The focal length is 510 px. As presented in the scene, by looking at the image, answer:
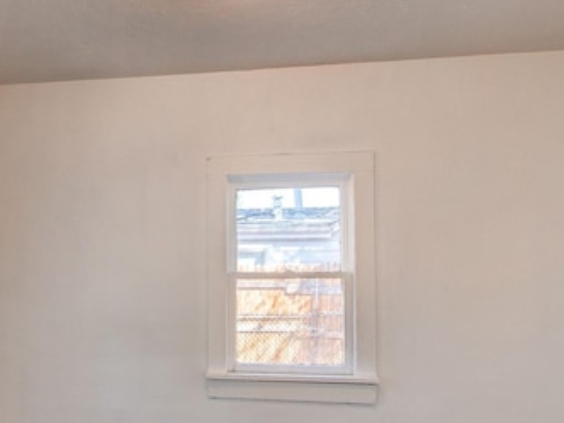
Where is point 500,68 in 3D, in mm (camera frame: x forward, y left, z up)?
(3014, -1096, 730)

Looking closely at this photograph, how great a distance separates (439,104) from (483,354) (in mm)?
1347

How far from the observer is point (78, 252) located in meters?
2.82

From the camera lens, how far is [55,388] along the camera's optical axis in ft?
8.99

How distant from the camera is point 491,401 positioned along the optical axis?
2.86m

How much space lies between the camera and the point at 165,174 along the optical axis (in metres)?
2.90

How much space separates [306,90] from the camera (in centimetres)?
298

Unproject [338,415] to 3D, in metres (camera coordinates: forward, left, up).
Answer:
(2.82, -0.30, -1.13)

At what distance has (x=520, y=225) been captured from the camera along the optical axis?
9.66 feet

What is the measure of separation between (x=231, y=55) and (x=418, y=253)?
1.45 meters

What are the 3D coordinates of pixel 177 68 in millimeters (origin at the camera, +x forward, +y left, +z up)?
(2859, 601, 799)

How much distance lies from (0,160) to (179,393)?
1770 mm

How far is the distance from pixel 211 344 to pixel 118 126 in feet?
4.55

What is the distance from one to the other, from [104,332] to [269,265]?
1045mm

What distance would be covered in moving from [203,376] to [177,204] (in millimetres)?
1001

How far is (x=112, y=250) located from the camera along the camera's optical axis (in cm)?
283

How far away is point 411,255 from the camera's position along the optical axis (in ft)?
9.54

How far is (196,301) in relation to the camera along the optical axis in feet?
9.31
